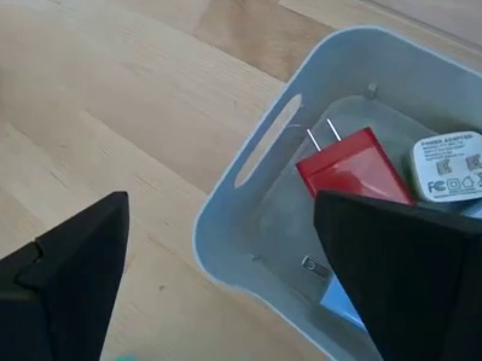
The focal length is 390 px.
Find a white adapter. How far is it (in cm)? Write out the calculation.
Pixel: (452, 166)
Endpoints: (449, 133), (459, 201)
Size in pixels = √((459 - 449)² + (201 - 133)²) = 69 px
True size ≈ 3.3 cm
Distance = focal length × true size / size in pixels = 390 × 3.3 / 69 = 18.7 cm
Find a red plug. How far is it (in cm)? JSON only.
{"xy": [355, 168], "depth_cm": 21.2}
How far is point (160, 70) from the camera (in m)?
0.302
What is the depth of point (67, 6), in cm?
34.6
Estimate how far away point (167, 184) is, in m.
0.283
